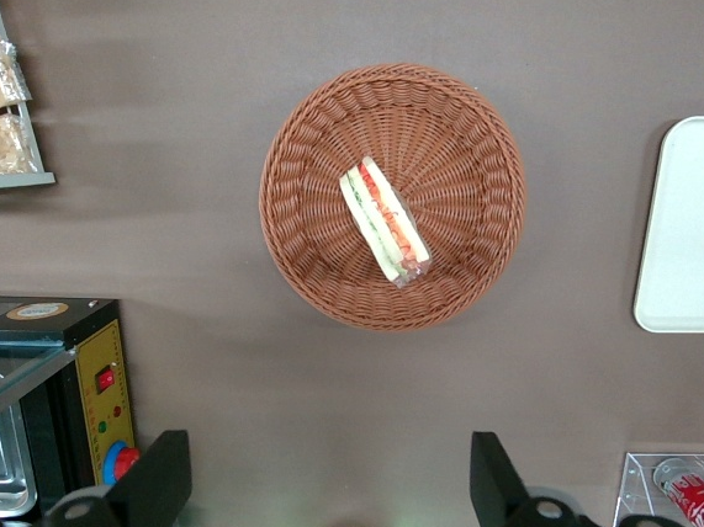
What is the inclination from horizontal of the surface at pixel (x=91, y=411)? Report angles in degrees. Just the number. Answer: 87
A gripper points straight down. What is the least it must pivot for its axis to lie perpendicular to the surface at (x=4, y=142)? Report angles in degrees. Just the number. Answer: 15
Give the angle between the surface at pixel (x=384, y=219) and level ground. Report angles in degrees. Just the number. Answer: 41
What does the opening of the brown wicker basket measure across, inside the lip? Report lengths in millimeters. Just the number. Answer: 274
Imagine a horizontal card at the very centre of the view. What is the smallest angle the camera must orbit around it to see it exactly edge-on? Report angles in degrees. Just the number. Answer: 76
